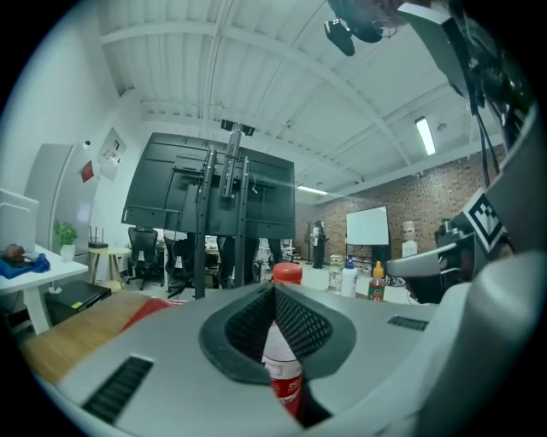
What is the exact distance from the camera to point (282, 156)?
125.39 inches

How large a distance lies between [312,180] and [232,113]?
3431mm

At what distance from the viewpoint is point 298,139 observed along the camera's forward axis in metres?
2.531

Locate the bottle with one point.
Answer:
(283, 374)

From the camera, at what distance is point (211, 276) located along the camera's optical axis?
2240 millimetres

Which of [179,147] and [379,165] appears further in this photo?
[379,165]

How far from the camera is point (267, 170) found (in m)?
1.017

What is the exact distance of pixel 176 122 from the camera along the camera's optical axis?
1.665 metres

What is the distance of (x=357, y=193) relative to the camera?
4.001 metres

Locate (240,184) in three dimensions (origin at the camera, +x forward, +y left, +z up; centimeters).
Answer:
(77.2, 19.7, 20.0)

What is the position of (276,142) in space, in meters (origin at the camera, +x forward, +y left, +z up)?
(2.506, -0.081, 1.587)

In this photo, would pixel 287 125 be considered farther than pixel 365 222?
No

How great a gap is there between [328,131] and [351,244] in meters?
3.003

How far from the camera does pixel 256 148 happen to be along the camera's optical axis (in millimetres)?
2847

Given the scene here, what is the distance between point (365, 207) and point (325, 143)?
99.06 inches

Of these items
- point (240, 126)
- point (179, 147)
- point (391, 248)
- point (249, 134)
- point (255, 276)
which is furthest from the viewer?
point (391, 248)

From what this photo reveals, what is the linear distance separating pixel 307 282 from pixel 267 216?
244.5 centimetres

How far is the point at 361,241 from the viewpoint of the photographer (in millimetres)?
3108
